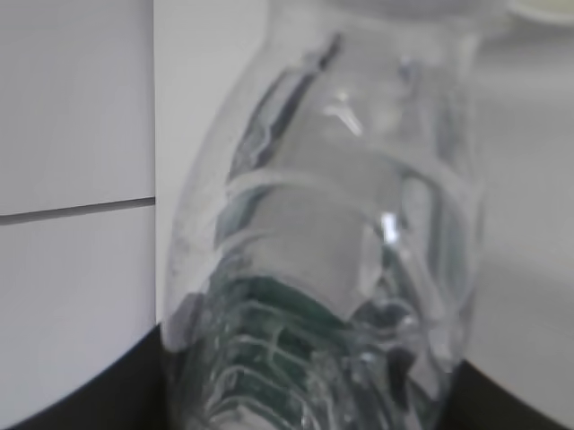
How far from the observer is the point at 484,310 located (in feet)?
0.680

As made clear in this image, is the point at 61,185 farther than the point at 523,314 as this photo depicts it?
Yes

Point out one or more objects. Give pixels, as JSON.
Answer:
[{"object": "bottle", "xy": [332, 233]}]

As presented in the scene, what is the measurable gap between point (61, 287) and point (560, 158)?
0.384 m

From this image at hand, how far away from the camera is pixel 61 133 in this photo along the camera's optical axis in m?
0.363

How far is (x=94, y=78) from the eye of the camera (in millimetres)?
375

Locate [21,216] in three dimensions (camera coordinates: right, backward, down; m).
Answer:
(-0.210, -0.352, 0.013)

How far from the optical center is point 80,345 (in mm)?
415

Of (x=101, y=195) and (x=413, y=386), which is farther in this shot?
(x=101, y=195)

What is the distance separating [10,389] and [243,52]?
0.341m

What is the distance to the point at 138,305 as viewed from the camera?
0.452 m

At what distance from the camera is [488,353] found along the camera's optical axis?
0.685 feet

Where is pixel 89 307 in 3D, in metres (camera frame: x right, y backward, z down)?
(-0.183, -0.413, 0.100)

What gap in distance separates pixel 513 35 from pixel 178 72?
26.8 cm

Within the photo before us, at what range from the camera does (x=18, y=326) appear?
0.370 meters

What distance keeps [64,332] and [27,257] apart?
3.26 inches

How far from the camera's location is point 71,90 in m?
0.364

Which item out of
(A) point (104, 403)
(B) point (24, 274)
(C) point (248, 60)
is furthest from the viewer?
(B) point (24, 274)
